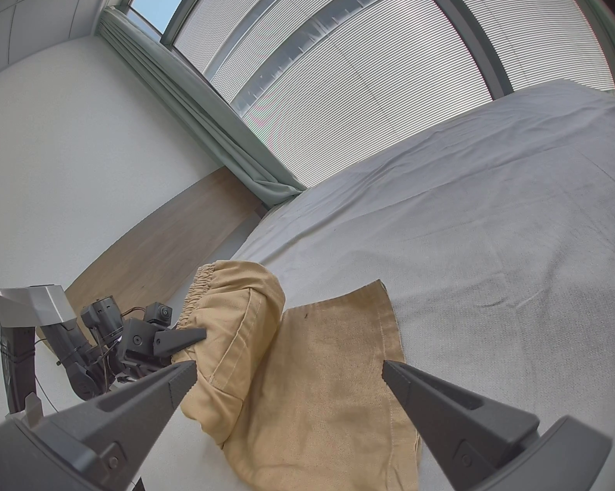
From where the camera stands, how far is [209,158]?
127.8cm

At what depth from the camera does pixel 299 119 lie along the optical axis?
3.525ft

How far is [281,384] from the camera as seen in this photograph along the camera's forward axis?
23.4cm

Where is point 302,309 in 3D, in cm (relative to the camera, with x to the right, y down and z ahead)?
(-0.8, 10.7, 32.4)

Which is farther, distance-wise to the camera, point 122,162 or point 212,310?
point 122,162

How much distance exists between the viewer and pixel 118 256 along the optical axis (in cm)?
69.7

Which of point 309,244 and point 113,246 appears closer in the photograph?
point 309,244

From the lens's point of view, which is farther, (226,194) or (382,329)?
(226,194)

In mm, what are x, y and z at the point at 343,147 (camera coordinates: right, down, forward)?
(218, -569, 1118)

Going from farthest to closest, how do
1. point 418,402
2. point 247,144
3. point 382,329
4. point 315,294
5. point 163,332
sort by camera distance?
point 247,144 → point 315,294 → point 382,329 → point 163,332 → point 418,402

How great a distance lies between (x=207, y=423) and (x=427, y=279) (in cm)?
29.5

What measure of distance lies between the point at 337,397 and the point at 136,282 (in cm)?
98.3

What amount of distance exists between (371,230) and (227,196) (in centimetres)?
110.7

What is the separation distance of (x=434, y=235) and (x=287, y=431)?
13.45 inches

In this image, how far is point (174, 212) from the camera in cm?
96.9

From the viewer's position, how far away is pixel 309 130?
1103 mm

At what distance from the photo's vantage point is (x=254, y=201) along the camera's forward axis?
1.416 metres

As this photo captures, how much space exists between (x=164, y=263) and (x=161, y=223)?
0.735 feet

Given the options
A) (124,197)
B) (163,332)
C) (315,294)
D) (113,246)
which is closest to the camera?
(163,332)

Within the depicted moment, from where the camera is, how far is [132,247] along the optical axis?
0.756 metres

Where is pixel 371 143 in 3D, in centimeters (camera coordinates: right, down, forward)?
(36.7, -57.6, 105.7)

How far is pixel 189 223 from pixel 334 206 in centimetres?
82.0

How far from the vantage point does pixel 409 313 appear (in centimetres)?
22.0
